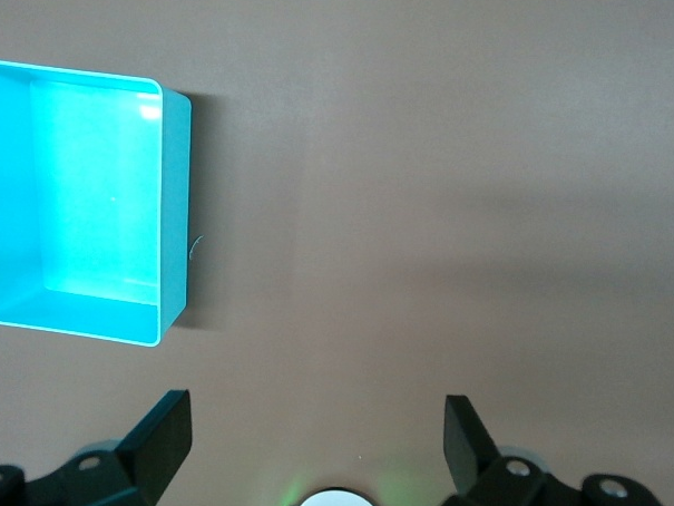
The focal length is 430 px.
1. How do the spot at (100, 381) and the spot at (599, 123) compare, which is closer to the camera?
spot at (599, 123)
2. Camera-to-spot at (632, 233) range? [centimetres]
56.6
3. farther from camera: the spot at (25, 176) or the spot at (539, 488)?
spot at (25, 176)
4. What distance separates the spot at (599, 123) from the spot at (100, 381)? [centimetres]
81.7
